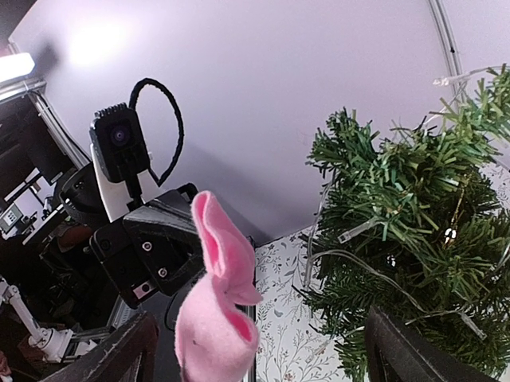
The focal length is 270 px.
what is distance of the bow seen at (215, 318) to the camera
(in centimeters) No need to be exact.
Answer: Estimated at 9 centimetres.
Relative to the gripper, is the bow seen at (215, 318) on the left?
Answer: yes
